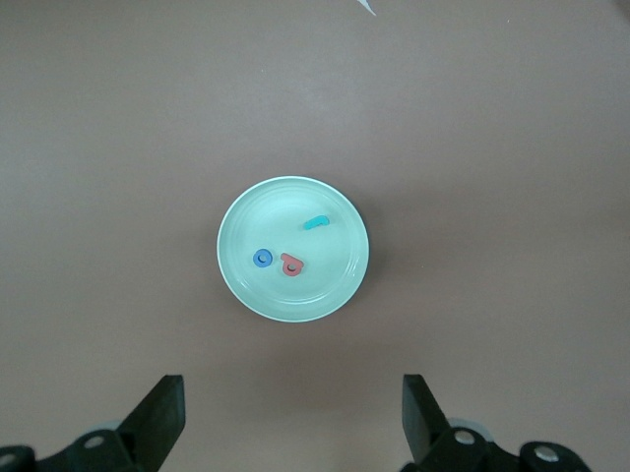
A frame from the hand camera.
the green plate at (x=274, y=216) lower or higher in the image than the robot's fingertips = higher
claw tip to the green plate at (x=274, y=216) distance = 35.9 cm
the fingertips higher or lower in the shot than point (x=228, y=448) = higher
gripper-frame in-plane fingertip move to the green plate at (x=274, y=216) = left: 4.9 cm, up: 6.3 cm
